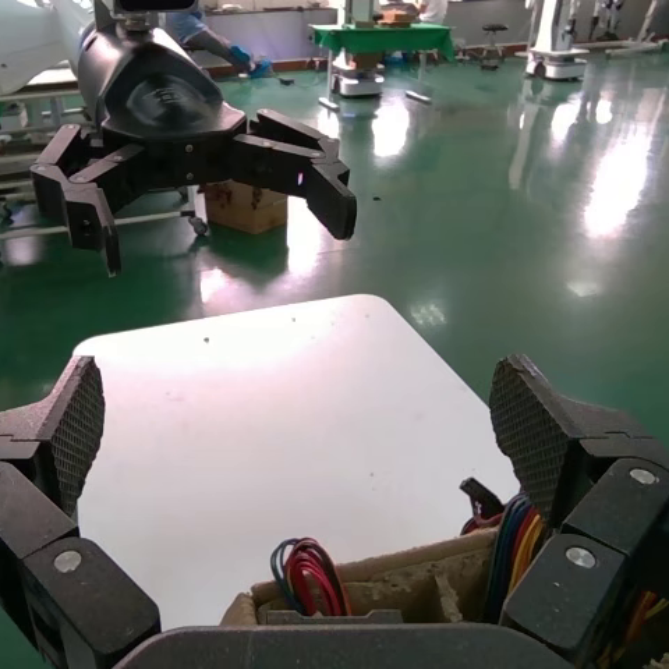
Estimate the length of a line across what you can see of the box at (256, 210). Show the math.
Physical size ≈ 44.7 cm
Opposite edges: (206, 199), (286, 218)
Apparent size = sqrt((286 - 206)^2 + (218 - 199)^2) = 82 px
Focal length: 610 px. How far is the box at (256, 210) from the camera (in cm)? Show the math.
Depth = focal length * physical size / apparent size = 610 * 44.7 / 82 = 332.5 cm
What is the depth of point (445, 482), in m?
0.747
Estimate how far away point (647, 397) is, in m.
1.997
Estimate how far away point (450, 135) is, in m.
4.671
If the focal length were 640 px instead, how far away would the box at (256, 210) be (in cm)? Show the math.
Depth = focal length * physical size / apparent size = 640 * 44.7 / 82 = 348.9 cm
